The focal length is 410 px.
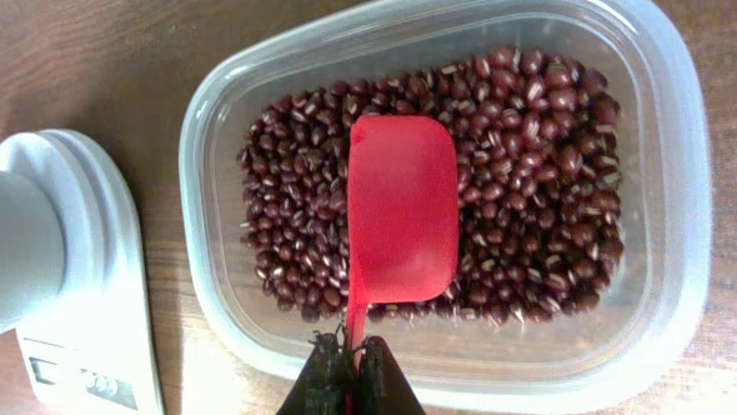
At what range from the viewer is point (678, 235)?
0.091 metres

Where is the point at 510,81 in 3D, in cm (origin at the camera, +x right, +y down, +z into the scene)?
(4.5, -4.0, 13.0)

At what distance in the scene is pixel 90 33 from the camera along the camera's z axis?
0.292 m

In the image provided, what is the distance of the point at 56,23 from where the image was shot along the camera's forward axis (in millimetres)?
309

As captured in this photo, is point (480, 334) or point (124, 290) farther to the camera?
point (124, 290)

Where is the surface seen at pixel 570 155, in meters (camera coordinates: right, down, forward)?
(0.063, -0.016, 0.127)

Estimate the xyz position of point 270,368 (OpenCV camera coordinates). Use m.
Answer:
(-0.035, 0.058, 0.145)

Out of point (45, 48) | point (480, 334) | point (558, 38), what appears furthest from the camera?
point (45, 48)

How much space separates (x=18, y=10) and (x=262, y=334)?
378mm

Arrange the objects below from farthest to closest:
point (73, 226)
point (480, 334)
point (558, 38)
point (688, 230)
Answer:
1. point (73, 226)
2. point (480, 334)
3. point (558, 38)
4. point (688, 230)

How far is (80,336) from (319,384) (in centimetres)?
30.5

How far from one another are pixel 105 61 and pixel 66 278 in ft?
0.508

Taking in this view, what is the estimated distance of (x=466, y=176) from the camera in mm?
147

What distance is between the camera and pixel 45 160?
258 mm

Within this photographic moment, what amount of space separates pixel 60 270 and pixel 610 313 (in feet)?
0.992

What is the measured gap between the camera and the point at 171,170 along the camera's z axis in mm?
266

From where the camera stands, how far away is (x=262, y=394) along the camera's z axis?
24.7 cm

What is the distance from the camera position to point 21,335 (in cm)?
32.8

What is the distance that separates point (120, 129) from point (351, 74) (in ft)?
0.729

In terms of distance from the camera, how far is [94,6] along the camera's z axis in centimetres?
28.8

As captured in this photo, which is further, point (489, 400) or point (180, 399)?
point (180, 399)

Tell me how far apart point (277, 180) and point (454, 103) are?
2.95 inches
